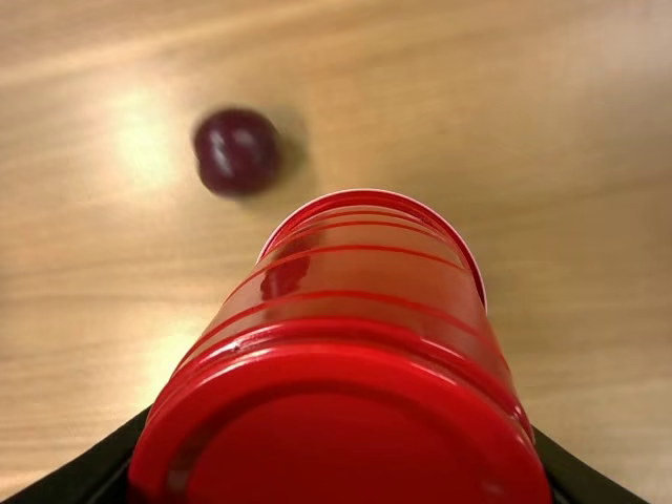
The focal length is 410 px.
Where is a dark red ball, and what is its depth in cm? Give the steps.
Pixel: (236, 142)
Opposite edges: (229, 108), (246, 193)
Apparent size = √((246 − 229)² + (193 − 108)²) = 87 px
True size ≈ 4.7 cm
Distance from the camera = focal length × true size ÷ apparent size = 410 × 4.7 ÷ 87 = 22.1 cm
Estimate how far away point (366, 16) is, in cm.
25.9
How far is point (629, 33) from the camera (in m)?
0.244
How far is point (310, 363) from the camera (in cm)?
5.2
